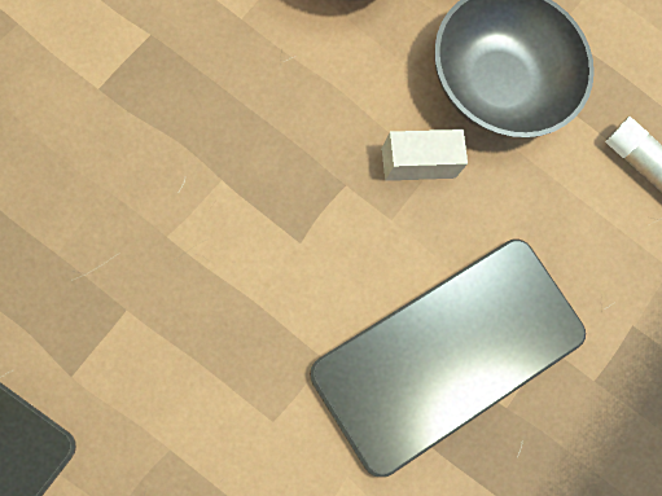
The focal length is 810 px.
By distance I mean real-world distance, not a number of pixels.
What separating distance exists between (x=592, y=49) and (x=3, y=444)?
1.416 feet

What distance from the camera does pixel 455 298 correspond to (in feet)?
1.540

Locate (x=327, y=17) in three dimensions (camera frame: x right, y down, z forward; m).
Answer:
(-0.002, -0.145, 0.516)

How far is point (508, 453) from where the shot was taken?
458mm

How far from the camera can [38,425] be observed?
0.418 metres

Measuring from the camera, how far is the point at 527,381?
0.464 metres

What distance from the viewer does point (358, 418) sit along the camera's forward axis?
1.453ft

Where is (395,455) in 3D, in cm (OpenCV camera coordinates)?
(3.6, 11.4, 44.0)

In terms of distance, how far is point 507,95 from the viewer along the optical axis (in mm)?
515

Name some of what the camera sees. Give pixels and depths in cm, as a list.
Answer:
- block (424,154): 47.3 cm
- bowl (513,62): 52.2 cm

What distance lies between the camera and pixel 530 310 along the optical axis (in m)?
0.474

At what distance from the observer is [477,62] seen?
0.518m
